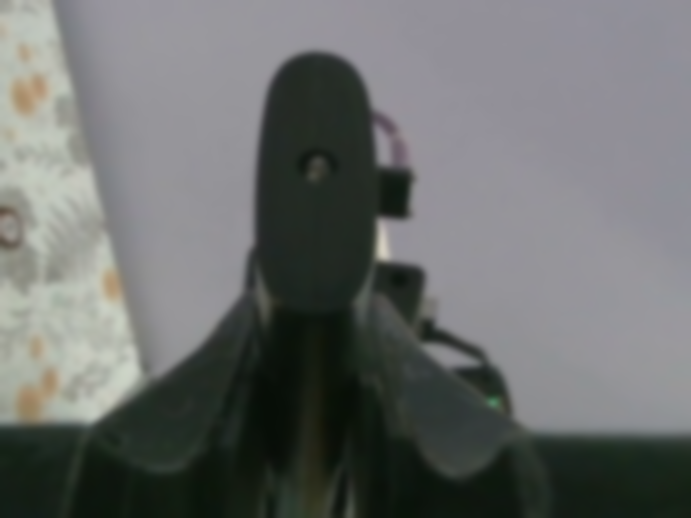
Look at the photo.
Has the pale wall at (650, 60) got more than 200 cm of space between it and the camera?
No.
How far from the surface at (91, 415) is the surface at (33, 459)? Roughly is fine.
Around 77 cm.
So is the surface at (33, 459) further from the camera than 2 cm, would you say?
Yes.
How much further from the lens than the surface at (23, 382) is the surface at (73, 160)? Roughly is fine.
Around 15 cm.
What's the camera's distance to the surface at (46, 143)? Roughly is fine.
Around 73 cm.
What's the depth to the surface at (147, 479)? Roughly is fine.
Around 4 cm.
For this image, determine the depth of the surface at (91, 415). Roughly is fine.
Around 74 cm.
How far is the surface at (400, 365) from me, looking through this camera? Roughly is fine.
Around 10 cm.
